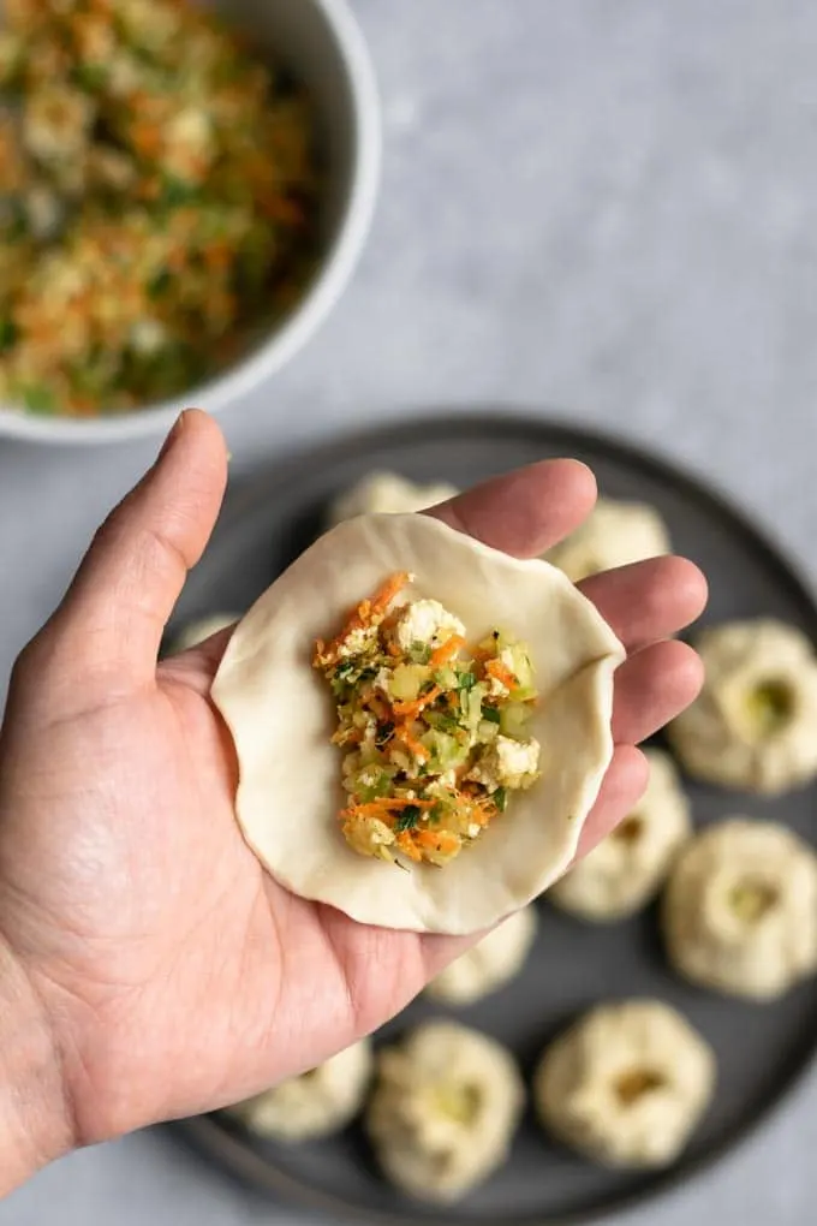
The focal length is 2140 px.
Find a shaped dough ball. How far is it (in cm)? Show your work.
Location: (443, 1110)
Edges: (423, 1200), (464, 1027)
Span in the image = sqrt((464 - 423)**2 + (1200 - 1027)**2) = 178 px
Real span ~ 4.7 cm
Distance = focal length * real span / span in the image = 2140 * 4.7 / 178 = 56.5 cm
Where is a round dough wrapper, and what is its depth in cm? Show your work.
Location: (304, 725)
Edges: (395, 927), (433, 518)
Span in the image = sqrt((433 - 395)**2 + (927 - 518)**2) = 411 px
Real span ~ 8.8 cm
Distance = focal length * real span / span in the image = 2140 * 8.8 / 411 = 45.8 cm
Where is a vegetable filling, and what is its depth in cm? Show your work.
Location: (427, 727)
Edges: (410, 575), (441, 864)
Span in the image = sqrt((441 - 410)**2 + (864 - 575)**2) = 291 px
Real span ~ 6.1 cm
Distance = focal length * real span / span in the image = 2140 * 6.1 / 291 = 44.9 cm
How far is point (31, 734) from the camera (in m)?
0.424
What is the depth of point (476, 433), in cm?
58.0
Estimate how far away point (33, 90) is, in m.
0.544
